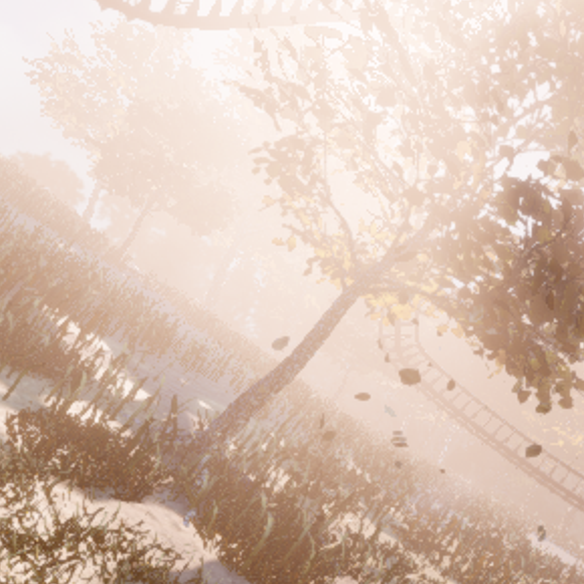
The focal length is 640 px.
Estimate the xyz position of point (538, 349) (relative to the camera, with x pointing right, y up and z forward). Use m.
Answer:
(5.72, -1.30, 14.01)

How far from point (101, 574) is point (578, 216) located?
33.2 feet

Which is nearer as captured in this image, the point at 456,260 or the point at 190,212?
the point at 456,260

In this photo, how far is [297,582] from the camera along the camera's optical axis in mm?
10787

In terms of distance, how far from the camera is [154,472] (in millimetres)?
11247

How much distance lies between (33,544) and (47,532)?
236 millimetres

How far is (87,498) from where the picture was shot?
979cm

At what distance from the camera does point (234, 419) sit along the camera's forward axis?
1466cm

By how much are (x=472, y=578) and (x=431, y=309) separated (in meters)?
8.53

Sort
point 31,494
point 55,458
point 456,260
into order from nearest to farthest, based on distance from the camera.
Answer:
point 31,494 < point 55,458 < point 456,260

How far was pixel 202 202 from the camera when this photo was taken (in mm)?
44938

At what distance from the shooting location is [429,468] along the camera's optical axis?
44.6 metres

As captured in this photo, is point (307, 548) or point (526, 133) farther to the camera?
point (526, 133)

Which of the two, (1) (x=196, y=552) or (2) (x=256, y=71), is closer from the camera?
(1) (x=196, y=552)

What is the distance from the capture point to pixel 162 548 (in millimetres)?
9053

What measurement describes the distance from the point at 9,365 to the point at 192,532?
5.32 meters

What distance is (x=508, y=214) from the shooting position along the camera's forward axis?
12139 millimetres

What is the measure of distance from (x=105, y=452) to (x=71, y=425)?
2.77 ft

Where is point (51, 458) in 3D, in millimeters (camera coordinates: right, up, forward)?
(-3380, -2491, 10172)

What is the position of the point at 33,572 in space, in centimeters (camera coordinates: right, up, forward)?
(-261, -296, 713)

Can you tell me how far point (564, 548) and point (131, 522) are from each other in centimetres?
4893

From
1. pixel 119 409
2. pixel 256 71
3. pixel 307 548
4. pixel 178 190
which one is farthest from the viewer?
pixel 256 71

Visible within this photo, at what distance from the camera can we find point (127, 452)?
12.0 metres
